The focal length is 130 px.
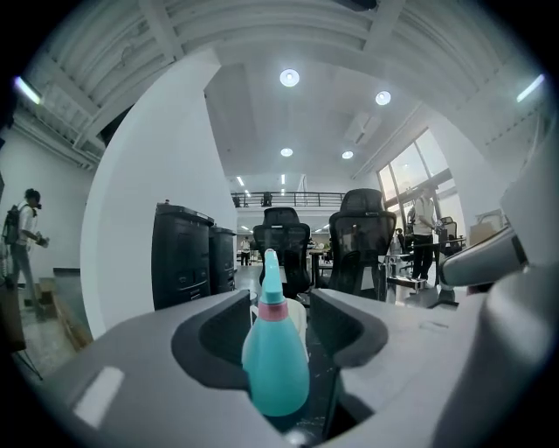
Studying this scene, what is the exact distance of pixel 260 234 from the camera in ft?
3.685

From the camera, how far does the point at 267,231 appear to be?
1106mm

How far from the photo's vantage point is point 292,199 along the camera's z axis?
631.5 centimetres

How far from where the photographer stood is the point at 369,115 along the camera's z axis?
308.5 centimetres

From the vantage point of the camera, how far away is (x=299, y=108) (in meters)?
3.483

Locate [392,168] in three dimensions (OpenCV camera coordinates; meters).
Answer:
(4.675, -2.364, 4.328)

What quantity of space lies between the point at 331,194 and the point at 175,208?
240.28 inches

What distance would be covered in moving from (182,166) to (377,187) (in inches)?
282.32

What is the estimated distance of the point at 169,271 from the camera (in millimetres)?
612

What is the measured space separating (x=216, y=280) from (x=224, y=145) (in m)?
5.750

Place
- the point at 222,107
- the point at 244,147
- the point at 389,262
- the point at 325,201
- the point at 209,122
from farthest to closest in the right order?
the point at 325,201 > the point at 244,147 > the point at 222,107 > the point at 209,122 > the point at 389,262

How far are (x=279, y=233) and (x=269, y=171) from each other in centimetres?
587.8

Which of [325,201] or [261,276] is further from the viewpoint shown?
[325,201]

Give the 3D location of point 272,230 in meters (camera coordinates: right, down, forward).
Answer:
(-0.072, 0.051, 1.097)

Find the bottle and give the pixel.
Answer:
[274,364]

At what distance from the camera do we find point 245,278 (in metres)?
2.991

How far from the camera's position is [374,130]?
352.7 centimetres
